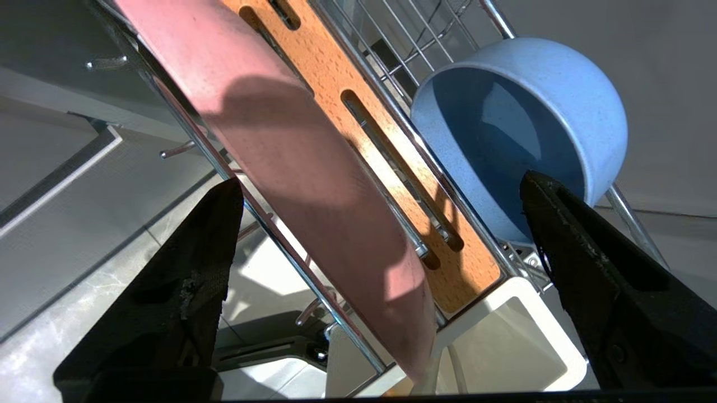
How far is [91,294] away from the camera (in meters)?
0.698

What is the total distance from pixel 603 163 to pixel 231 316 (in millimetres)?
698

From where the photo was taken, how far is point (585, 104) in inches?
6.48

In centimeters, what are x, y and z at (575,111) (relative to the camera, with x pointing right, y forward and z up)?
(9.7, 16.2, 4.2)

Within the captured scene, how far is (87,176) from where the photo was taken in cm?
36.0

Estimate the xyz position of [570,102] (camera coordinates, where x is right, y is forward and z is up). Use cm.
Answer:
(9.6, 16.3, 4.7)

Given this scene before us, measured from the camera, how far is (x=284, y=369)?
502 mm

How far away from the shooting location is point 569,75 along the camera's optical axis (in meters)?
0.168

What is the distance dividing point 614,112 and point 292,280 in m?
0.619

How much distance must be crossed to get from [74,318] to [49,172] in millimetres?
538

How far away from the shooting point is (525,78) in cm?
16.5

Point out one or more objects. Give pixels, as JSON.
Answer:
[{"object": "slotted wood strip", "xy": [359, 84]}, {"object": "bowl", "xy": [526, 129]}, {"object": "rack", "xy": [392, 106]}, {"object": "plate", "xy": [302, 168]}]

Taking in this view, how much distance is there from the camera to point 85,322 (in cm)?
70.2

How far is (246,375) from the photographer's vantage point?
1.681 feet

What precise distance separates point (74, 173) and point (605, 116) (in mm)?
417
